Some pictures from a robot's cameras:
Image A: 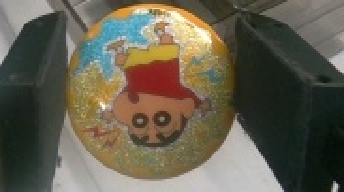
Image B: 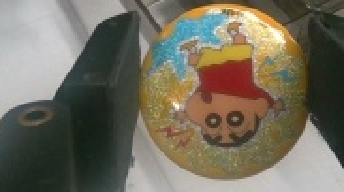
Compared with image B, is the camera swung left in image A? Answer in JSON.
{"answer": "no"}
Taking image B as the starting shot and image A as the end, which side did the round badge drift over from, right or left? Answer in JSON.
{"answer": "right"}
